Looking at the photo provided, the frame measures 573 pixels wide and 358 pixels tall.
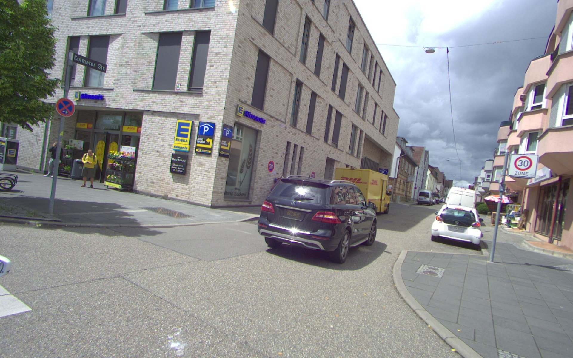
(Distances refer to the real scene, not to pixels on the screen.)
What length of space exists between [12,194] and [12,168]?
8.23 m

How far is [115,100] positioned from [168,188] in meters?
5.07

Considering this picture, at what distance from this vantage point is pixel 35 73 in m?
7.32

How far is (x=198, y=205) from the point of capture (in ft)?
38.9

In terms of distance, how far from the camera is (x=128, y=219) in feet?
25.4

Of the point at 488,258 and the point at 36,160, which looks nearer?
the point at 488,258

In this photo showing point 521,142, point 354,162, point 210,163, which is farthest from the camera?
point 354,162

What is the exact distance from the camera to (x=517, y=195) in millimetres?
23544

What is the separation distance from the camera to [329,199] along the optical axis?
587 cm

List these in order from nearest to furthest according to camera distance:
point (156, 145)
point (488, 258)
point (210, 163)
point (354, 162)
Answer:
point (488, 258) → point (210, 163) → point (156, 145) → point (354, 162)

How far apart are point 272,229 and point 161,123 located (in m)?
9.29

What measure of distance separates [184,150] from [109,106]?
5.00 metres

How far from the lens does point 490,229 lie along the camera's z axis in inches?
744

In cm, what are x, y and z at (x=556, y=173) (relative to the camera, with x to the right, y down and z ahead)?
(1157, -56, 1270)

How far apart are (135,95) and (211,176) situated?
18.0 feet

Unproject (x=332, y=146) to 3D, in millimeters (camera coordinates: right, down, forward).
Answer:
(3157, -2774, 21059)

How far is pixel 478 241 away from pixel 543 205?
10.4 meters

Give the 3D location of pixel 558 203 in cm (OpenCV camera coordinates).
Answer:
(1191, 69, 1294)

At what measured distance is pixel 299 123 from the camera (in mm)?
16881

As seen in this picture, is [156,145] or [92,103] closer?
[156,145]

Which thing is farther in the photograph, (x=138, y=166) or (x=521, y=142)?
(x=521, y=142)

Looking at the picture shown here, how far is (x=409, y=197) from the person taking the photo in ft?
179

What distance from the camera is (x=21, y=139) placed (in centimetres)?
1632
